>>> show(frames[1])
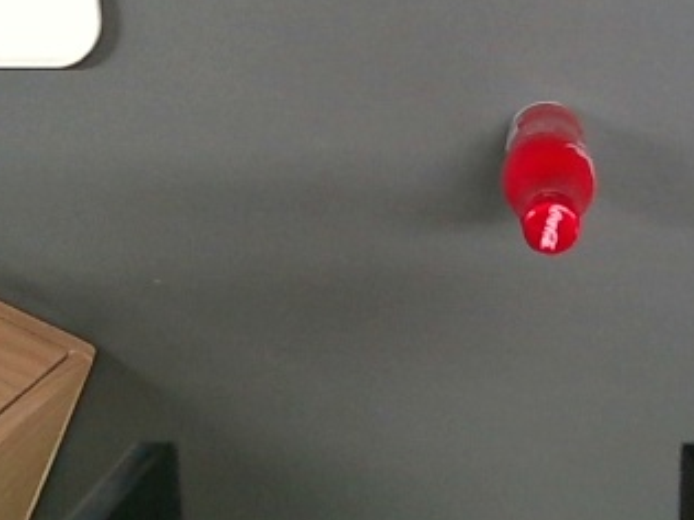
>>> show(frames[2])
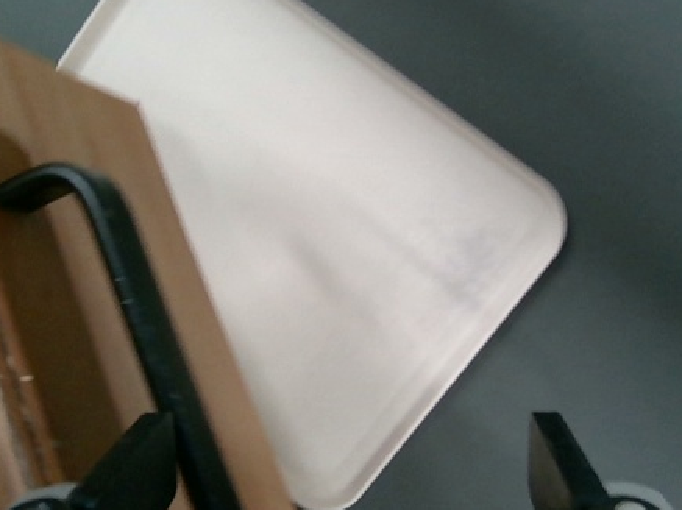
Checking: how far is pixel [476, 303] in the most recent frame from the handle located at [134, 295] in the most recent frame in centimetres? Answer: roughly 26.7 cm
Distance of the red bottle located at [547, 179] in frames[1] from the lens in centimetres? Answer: roughly 42.4 cm
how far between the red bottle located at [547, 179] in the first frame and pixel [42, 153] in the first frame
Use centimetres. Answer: roughly 38.7 cm
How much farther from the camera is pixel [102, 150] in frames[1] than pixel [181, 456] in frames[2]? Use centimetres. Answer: 48.2 cm
